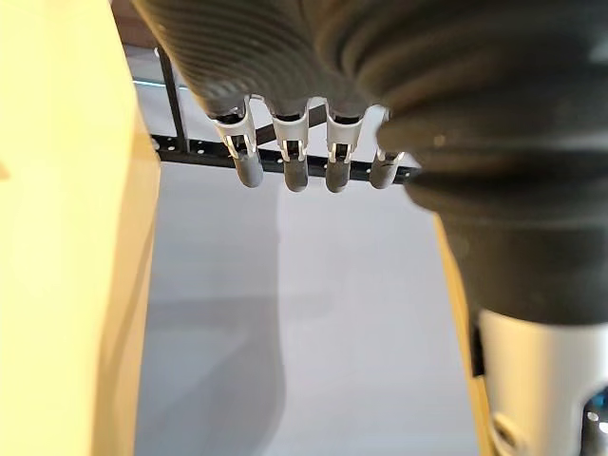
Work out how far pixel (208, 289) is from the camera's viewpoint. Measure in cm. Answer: 71.9 centimetres
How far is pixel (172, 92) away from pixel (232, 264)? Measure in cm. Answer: 43.1 centimetres
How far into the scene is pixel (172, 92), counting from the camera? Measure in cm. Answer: 43.1 centimetres
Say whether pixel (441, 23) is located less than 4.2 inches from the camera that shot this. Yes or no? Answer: yes
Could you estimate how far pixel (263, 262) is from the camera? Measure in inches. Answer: 30.4 inches
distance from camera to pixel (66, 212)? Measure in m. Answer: 0.206 metres
